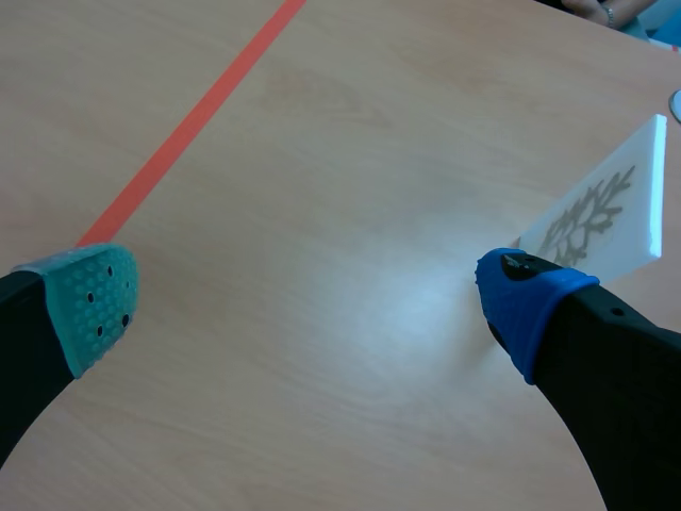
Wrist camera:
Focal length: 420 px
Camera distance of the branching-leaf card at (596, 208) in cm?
25.1
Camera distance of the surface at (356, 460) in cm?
27.3
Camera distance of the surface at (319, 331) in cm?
30.7
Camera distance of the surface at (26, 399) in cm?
8.6
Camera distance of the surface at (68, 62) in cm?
39.3
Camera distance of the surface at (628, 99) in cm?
46.4
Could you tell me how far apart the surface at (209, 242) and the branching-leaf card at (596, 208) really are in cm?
27.2
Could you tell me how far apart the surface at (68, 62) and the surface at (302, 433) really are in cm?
40.2
